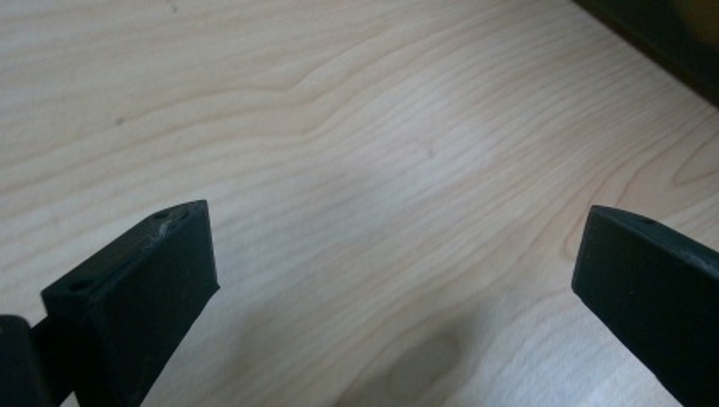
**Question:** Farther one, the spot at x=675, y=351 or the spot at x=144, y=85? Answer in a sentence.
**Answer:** Given the spot at x=675, y=351 and the spot at x=144, y=85, the farther one from the lens is the spot at x=144, y=85.

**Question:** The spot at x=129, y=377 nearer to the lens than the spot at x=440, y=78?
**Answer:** yes

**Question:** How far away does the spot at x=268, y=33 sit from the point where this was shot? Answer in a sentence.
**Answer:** In this image, the depth of the spot at x=268, y=33 is roughly 17.6 cm.

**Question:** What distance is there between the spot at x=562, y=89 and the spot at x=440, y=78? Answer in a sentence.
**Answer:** The direct distance between the spot at x=562, y=89 and the spot at x=440, y=78 works out to 6.0 cm.

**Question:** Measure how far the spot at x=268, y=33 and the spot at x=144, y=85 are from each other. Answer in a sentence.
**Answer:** The estimated distance from the spot at x=144, y=85 to the spot at x=268, y=33 is 6.1 cm.

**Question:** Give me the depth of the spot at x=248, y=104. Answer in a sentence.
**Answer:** The depth of the spot at x=248, y=104 is 15.4 cm.

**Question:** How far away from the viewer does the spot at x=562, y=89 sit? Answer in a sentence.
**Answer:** In camera coordinates, the spot at x=562, y=89 has a depth of 17.5 cm.

